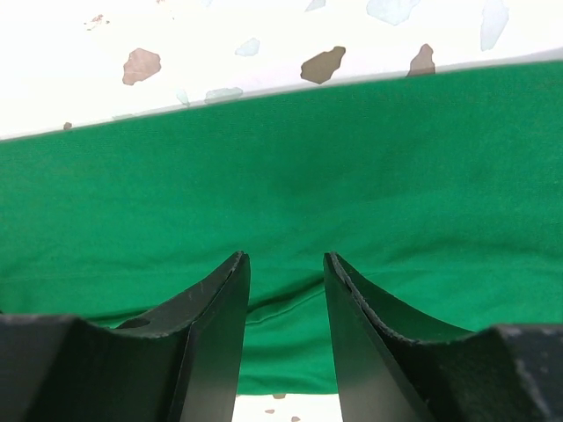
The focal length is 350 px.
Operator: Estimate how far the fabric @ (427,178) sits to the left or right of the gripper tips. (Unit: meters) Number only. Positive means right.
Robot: 0.067
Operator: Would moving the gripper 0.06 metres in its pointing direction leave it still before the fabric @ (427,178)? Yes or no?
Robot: No
